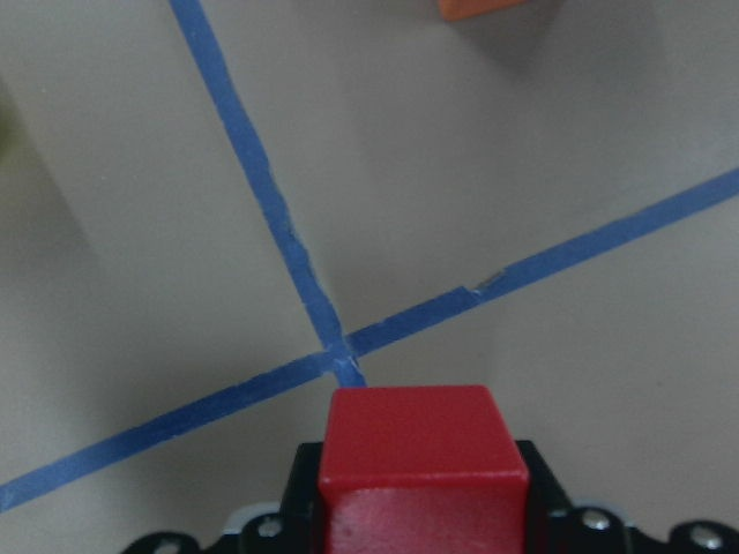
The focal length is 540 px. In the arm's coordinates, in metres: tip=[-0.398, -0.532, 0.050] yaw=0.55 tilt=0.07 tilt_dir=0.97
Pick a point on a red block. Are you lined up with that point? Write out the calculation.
Red block: at (420, 462)
Where the gripper would land: (414, 471)
Error right in the picture: about -0.002 m
Error up in the picture: about 0.014 m
Picture right, in the arm's axes = (cos(yaw), sin(yaw)) = (cos(0.55), sin(0.55)) = (0.853, 0.523)
Picture up, in the arm's axes = (-sin(yaw), cos(yaw)) = (-0.523, 0.853)
Move = error right * picture right + error up * picture up = -0.002 * (0.853, 0.523) + 0.014 * (-0.523, 0.853) = (-0.009, 0.011) m
Target = tip + move = (-0.398, -0.532) + (-0.009, 0.011) = (-0.407, -0.521) m
Length of the move = sqrt((-0.009)^2 + 0.011^2) = 0.014 m
Lined up (within 0.02 m)? 0.014 < 0.02, so yes
